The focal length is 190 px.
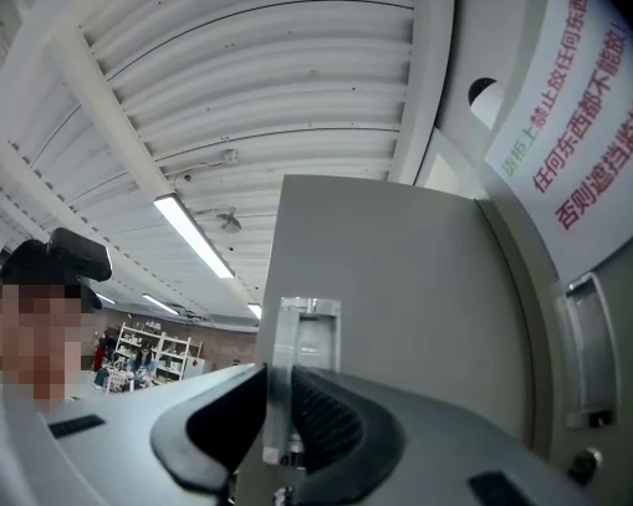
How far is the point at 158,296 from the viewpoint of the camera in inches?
139.88

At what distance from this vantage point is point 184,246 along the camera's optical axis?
212.2 cm

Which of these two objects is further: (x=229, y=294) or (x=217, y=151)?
(x=229, y=294)

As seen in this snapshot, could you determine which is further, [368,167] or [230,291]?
[230,291]

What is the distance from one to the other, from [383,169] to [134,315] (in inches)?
280.40

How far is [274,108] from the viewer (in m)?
0.995

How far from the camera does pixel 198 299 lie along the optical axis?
3.723m

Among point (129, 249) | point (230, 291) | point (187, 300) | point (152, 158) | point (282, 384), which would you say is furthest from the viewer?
point (187, 300)

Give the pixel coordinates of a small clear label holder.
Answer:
(302, 326)

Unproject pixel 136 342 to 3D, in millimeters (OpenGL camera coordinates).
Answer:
(-5064, -2464, -3504)

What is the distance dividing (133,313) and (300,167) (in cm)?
666.0

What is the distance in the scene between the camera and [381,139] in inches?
46.24

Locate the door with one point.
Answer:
[393, 282]

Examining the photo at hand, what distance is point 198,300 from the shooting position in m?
3.762

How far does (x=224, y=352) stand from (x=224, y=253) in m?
3.612

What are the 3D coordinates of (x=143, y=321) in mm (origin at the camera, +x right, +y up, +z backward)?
(-5187, -1983, -4028)

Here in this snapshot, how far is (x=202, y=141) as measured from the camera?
43.43 inches

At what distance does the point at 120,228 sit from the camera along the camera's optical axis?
5.657ft

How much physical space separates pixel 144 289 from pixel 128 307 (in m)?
2.131
